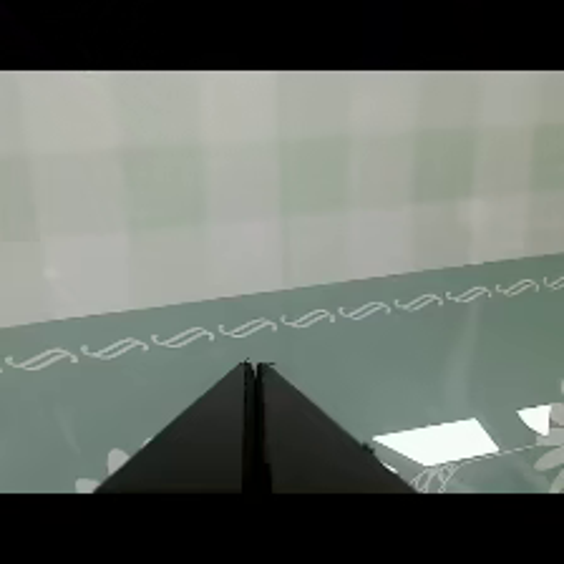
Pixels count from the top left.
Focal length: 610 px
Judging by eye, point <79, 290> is 11.5in from the camera.
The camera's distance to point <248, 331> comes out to 12.8in.
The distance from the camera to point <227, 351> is 12.7in.
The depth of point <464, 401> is 15.1in.
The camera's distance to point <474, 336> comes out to 14.7in.
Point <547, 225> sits 14.5in from the camera.
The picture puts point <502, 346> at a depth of 15.0in.
